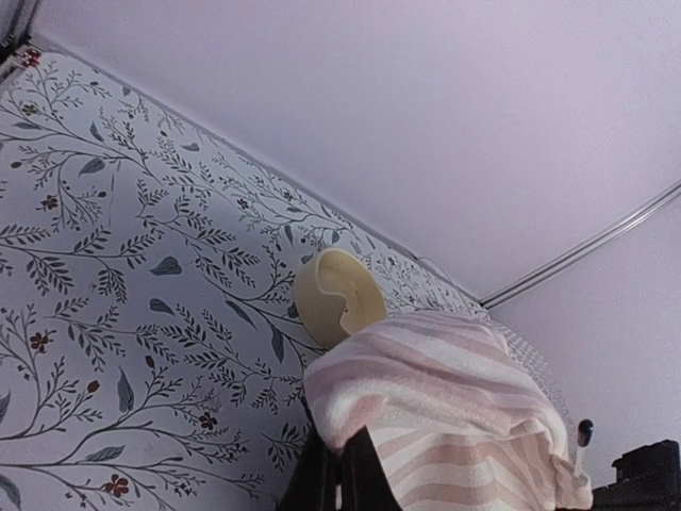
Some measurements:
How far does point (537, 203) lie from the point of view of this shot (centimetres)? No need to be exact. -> Point (537, 203) sits 69 cm from the camera.
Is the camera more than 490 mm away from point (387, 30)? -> no
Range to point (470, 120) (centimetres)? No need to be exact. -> In this image, the depth of point (470, 120) is roughly 50 cm.
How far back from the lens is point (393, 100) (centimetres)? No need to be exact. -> Looking through the camera, point (393, 100) is about 46 cm away.
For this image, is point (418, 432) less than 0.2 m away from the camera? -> yes
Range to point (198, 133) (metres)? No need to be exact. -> The camera is separated from point (198, 133) by 0.41 m.
